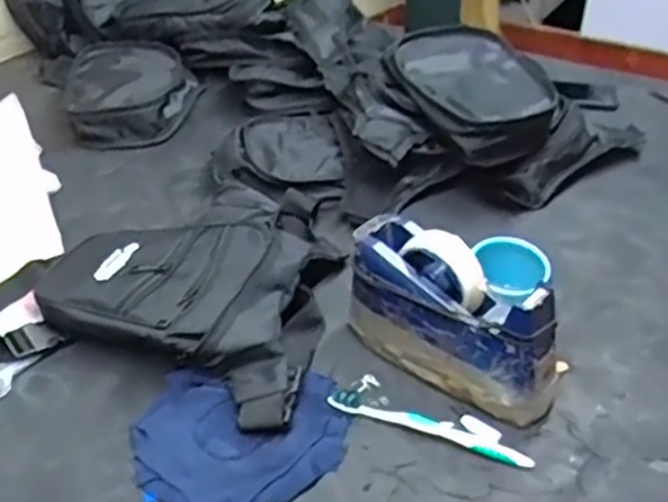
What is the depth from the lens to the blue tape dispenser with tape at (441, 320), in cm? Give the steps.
Edges: (352, 268), (556, 363)
True span parallel to the image plane ≈ 20.2 cm
Apparent span = √((556 − 352)² + (363 − 268)²) = 225 px
Focal length ≈ 750 px
Depth = focal length × true span ÷ apparent span = 750 × 20.2 ÷ 225 = 67.3 cm
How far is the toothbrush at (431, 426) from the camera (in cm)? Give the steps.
Edges: (327, 397), (535, 462)
True span parallel to the image plane ≈ 18.7 cm
Apparent span = √((535 − 327)² + (462 − 397)²) = 218 px
Depth = focal length × true span ÷ apparent span = 750 × 18.7 ÷ 218 = 64.3 cm
